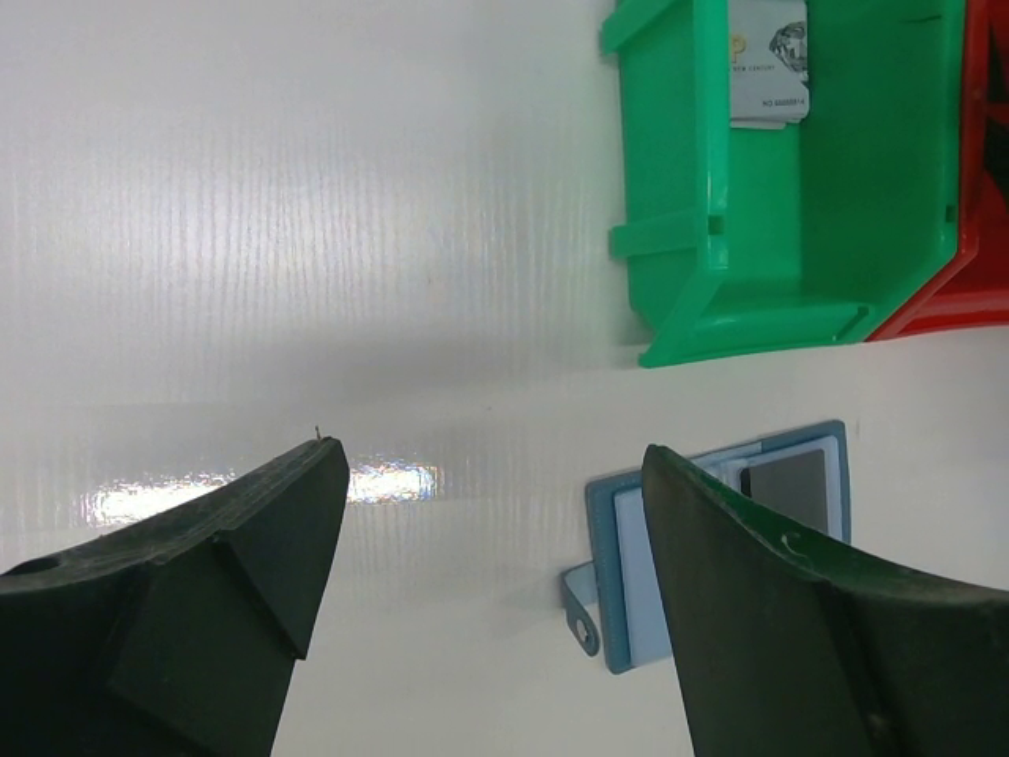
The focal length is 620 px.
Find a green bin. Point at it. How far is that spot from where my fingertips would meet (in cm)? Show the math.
Where the fingertips would meet: pixel (492, 451), depth ≈ 15.0 cm
Green bin: pixel (790, 237), depth ≈ 31.3 cm
Forward = object depth − fingertip depth = 31.3 − 15.0 = 16.3 cm
Right of the fingertips ≈ 14.7 cm
Down from the fingertips ≈ -9.1 cm
Total distance = √(forward² + right² + down²) = √(16.3² + 14.7² + (-9.1)²) = 23.8 cm
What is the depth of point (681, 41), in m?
0.220
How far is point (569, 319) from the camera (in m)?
0.287
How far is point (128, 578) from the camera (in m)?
0.068
